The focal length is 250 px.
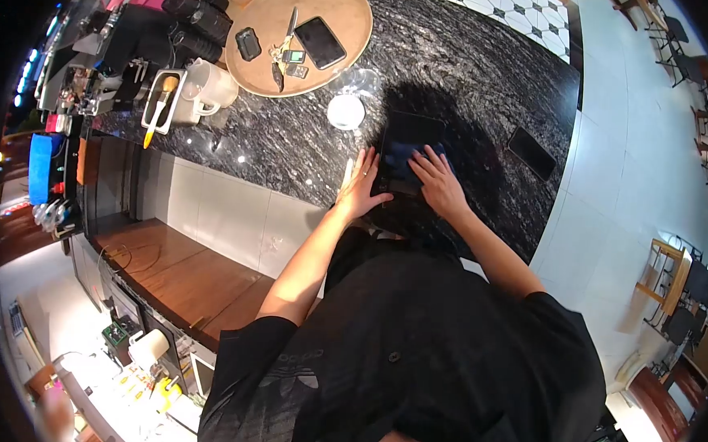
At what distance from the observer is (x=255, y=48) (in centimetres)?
48.4

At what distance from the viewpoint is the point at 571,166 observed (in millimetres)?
1175

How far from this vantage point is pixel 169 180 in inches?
65.32

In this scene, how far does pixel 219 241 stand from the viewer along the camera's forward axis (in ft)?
5.502

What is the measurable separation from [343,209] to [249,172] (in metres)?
0.296

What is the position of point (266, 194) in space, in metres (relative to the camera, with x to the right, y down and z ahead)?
(-0.573, -0.176, 1.539)

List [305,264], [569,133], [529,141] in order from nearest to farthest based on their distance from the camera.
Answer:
[305,264]
[569,133]
[529,141]

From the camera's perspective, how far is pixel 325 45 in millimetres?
489

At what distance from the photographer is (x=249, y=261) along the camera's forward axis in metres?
1.654

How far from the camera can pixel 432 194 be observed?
18.40 inches

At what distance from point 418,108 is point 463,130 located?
0.378 feet

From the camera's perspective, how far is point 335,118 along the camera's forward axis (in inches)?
19.59

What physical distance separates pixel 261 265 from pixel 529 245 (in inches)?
63.24

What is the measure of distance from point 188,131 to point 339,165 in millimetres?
512

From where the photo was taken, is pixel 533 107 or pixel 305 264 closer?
pixel 305 264

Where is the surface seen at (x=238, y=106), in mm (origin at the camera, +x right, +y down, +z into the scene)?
(-319, -313, 571)

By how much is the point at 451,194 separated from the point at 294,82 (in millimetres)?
455

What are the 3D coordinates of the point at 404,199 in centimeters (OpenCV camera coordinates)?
(13.1, -5.6, 63.5)

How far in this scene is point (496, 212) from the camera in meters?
0.534

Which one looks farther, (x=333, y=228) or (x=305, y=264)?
(x=333, y=228)

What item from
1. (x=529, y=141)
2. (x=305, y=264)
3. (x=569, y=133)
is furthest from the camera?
(x=529, y=141)

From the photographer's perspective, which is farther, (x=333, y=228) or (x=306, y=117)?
(x=306, y=117)

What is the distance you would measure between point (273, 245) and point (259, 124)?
116.0 cm
